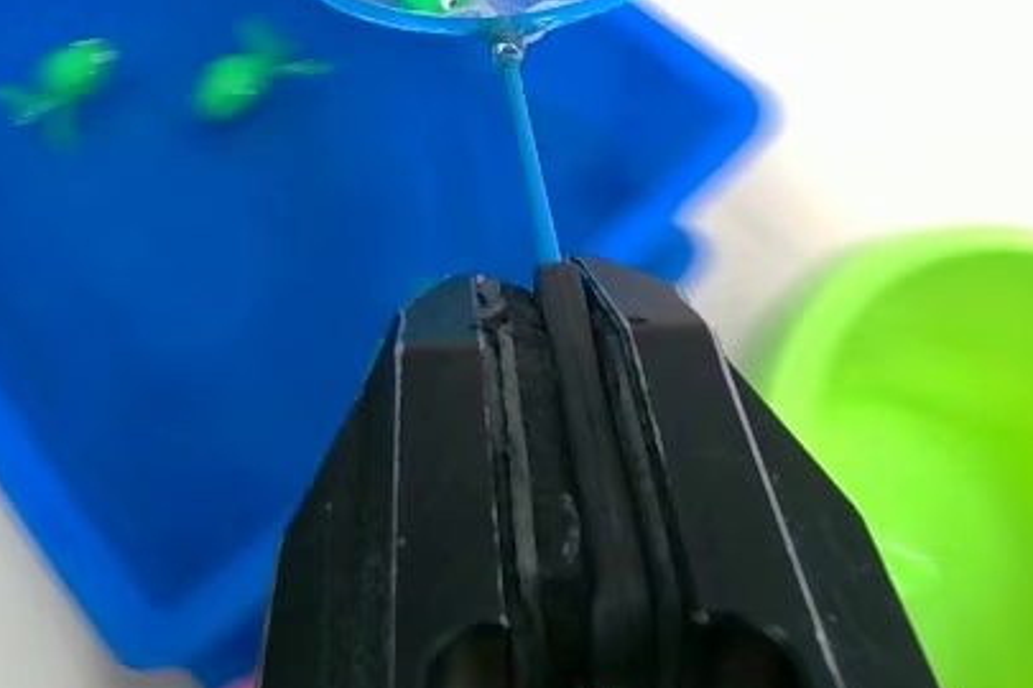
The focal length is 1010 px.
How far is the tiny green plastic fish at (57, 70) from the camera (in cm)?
31.9
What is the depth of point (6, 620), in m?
0.238
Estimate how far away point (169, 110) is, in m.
0.308
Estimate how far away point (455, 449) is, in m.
0.063
